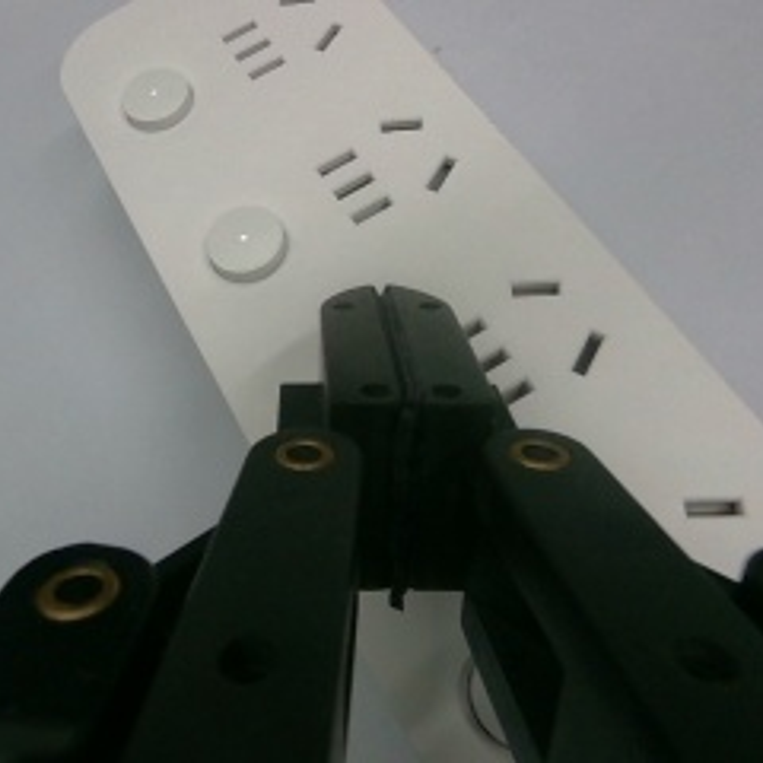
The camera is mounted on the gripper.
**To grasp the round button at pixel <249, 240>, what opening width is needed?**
0.014 metres.

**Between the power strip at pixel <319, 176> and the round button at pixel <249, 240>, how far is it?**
0.019 metres.

